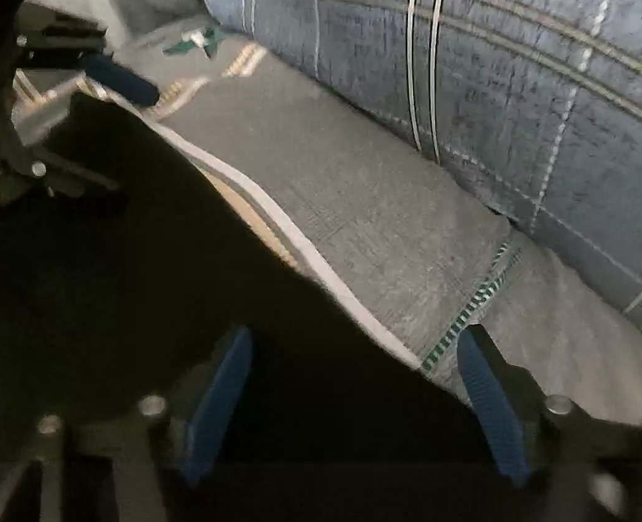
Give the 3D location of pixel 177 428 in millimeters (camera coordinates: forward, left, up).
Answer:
(73, 32, -37)

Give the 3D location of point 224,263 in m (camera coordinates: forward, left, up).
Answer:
(0.150, 0.039, -0.001)

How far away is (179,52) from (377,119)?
0.604 ft

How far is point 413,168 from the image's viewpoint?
0.636ft

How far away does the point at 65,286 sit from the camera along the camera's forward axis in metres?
0.138

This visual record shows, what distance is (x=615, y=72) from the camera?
0.095 metres

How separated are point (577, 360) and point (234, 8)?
32.2 cm

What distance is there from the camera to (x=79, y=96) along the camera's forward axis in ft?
0.735

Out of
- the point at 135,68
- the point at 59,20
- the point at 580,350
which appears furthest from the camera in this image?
the point at 135,68

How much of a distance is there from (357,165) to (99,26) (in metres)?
0.198

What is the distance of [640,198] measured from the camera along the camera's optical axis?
0.111m

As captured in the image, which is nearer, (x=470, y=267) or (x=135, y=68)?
(x=470, y=267)

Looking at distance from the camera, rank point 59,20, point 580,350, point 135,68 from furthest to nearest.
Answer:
point 135,68, point 59,20, point 580,350

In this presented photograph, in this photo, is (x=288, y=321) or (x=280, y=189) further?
(x=280, y=189)

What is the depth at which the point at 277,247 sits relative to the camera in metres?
0.159

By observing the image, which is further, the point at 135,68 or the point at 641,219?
the point at 135,68

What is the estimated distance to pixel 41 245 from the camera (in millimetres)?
149

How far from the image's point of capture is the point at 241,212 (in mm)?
170

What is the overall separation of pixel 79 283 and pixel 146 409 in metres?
0.091

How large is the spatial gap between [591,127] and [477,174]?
71 mm

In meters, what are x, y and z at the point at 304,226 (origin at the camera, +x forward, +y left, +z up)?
(0.165, 0.007, 0.015)

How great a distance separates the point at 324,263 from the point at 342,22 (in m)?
0.138

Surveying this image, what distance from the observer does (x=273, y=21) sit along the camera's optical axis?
0.224m
